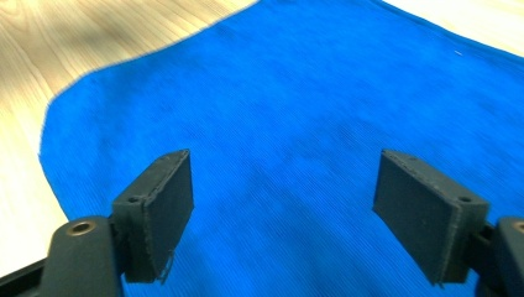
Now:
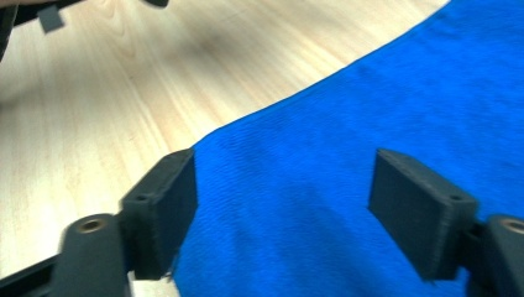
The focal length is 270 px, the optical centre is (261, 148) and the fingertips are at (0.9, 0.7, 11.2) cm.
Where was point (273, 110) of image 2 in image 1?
[144, 59]
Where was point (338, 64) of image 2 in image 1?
[200, 24]
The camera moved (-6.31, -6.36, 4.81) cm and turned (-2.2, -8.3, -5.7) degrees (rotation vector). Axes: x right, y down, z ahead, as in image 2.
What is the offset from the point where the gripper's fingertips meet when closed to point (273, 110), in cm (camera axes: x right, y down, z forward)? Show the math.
In image 1: (144, 59)
Lens distortion: small
With the camera's turn undone = (144, 59) rotated by (2.2, 8.3, 5.7) degrees = (196, 43)
Parallax in x = 196 − 273 = -77 px
Pixels from centre = 196 − 261 = -65 px
Depth = (focal length × move right − pixels from centre × move ahead) ÷ parallax = (270 × (-6.31) − (-65) × 4.81) ÷ (-77) = (-1703.7 − (-312.65)) ÷ (-77) = -1391.05 ÷ (-77) = 18.1 cm
Right of the camera = (x − centre x) × depth ÷ focal length = (273 − 261) × 18.1 ÷ 270 = 0.8 cm
Down from the camera = (y − centre y) × depth ÷ focal length = (110 − 148) × 18.1 ÷ 270 = -2.5 cm
Offset = (right, down, depth) − fingertips = (0.8, -2.5, 18.1) − (0.9, 0.7, 11.2) = (-0.1, -3.2, 6.9) cm
Between the fingers? no
